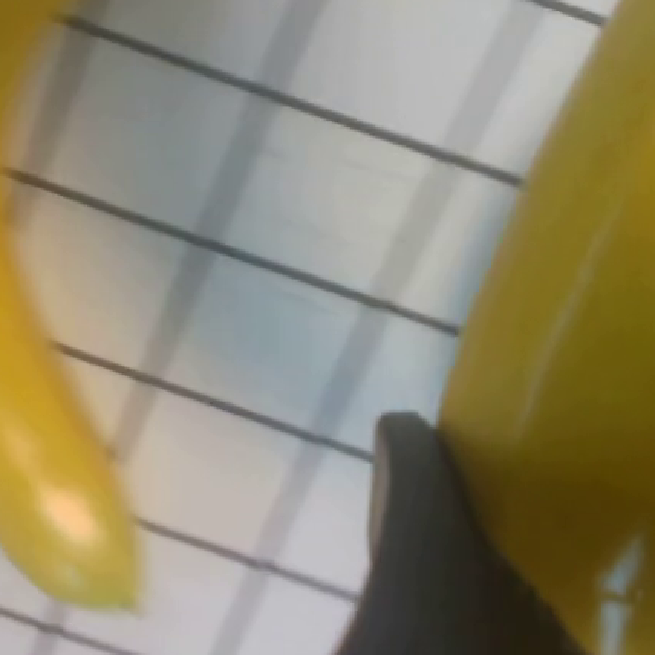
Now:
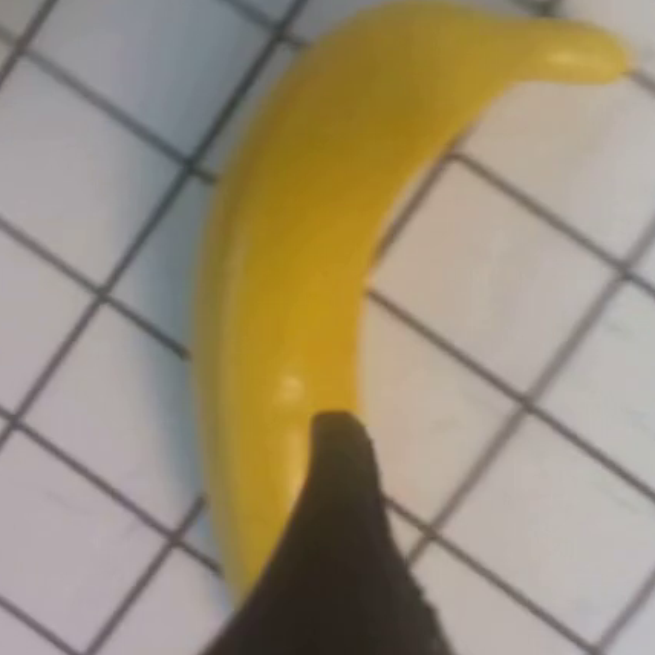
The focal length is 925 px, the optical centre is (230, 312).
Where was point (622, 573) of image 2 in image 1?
[346, 373]
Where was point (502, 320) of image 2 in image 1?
[162, 172]
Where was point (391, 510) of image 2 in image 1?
on the gripper
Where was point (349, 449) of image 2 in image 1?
on the gripper
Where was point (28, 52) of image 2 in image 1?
out of view
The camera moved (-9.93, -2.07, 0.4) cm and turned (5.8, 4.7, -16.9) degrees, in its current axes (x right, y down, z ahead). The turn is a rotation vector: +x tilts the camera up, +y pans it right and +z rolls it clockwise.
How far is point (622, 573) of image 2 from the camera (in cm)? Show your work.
Same point in image 1: (346, 373)
Lens distortion: small
With the camera's turn undone = (346, 373) rotated by (-5.8, -4.7, 16.9) degrees = (235, 486)
Shift in x = 235 - 622 = -387 px
Pixels from centre = 235 - 230 = 5 px
Depth = (focal length × move right - pixels from centre × move ahead) / shift = (925 × (-9.93) - 5 × 0.4) / (-387) = (-9185.25 - 2) / (-387) = -9187.25 / (-387) = 23.7 cm
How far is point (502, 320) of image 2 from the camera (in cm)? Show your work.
Same point in image 1: (162, 172)
Lens distortion: small
With the camera's turn undone = (162, 172) rotated by (-5.8, -4.7, 16.9) degrees = (117, 240)
Shift in x = 117 - 502 = -385 px
Pixels from centre = 117 - 230 = -113 px
Depth = (focal length × move right - pixels from centre × move ahead) / shift = (925 × (-9.93) - (-113) × 0.4) / (-385) = (-9185.25 - (-45.2)) / (-385) = -9140.05 / (-385) = 23.7 cm
